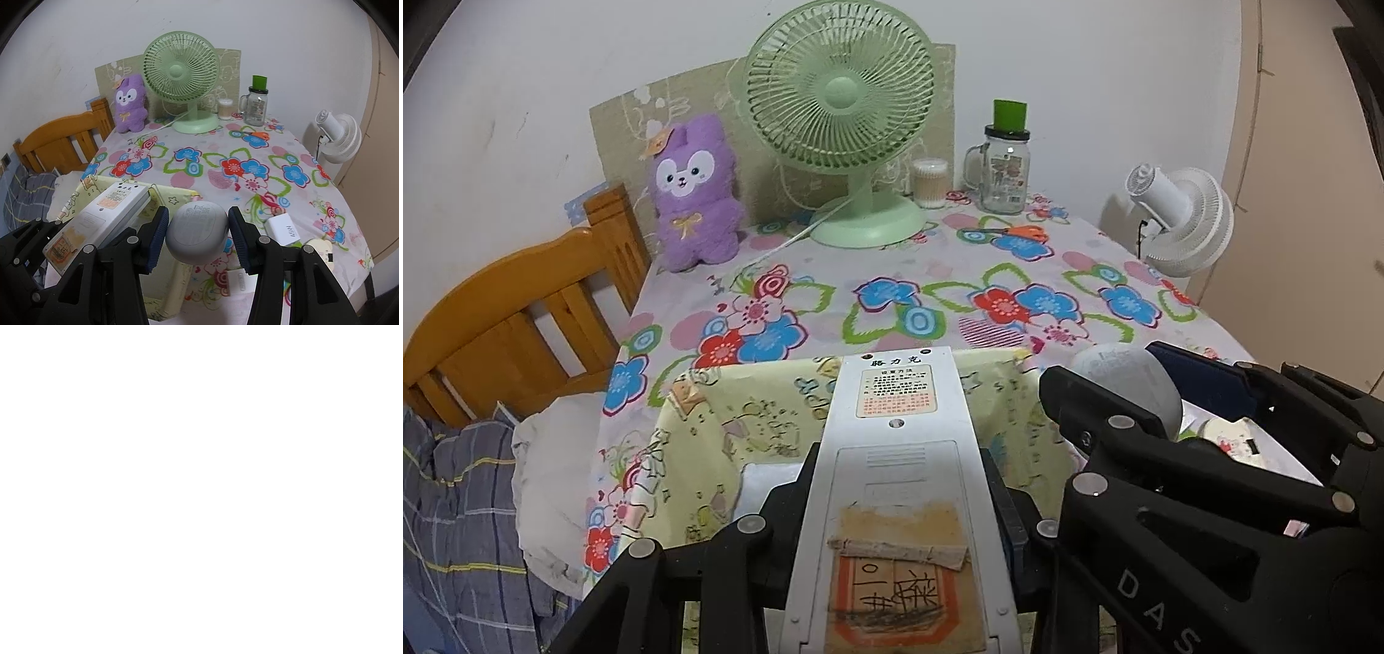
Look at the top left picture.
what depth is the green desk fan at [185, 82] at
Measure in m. 0.346 metres.
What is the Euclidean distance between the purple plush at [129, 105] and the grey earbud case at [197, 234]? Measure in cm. 52.5 centimetres.
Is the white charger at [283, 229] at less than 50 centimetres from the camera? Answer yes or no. Yes.
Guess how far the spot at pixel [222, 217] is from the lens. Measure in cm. 10.7 centimetres.
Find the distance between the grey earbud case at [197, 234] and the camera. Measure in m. 0.096 metres.
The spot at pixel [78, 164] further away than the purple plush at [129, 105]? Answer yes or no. Yes.
